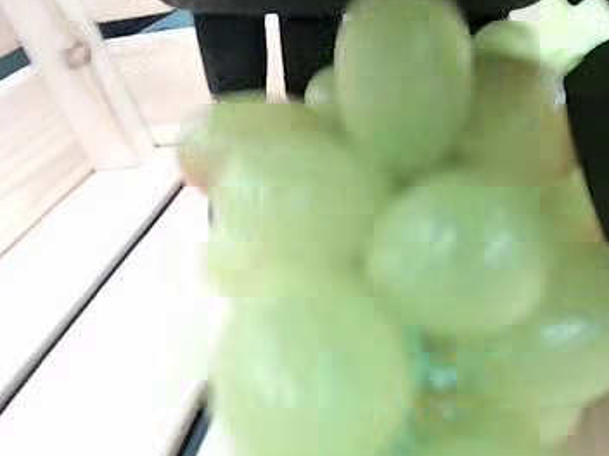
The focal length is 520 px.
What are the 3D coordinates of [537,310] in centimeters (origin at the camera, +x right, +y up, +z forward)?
(3.4, -1.2, 7.4)

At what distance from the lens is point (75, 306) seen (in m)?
0.204

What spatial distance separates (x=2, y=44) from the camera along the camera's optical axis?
26.0 centimetres

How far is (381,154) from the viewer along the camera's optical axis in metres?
0.078

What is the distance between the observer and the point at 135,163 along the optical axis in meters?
0.277

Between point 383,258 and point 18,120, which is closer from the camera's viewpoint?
point 383,258

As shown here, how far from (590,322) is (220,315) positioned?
5.2 centimetres

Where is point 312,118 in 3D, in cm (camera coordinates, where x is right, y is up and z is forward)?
(0.2, 1.8, 8.3)

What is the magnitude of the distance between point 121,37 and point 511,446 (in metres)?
0.281

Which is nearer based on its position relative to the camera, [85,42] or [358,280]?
[358,280]

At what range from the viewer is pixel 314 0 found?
0.243 ft

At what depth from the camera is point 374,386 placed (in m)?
0.068

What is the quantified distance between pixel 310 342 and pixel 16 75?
0.856 ft

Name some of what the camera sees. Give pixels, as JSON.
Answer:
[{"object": "grapes", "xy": [414, 282]}]

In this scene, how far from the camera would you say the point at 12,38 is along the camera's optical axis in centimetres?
26.5

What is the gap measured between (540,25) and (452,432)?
0.267ft

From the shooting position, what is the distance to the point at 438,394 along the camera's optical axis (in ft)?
0.257

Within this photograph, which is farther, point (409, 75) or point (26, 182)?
point (26, 182)
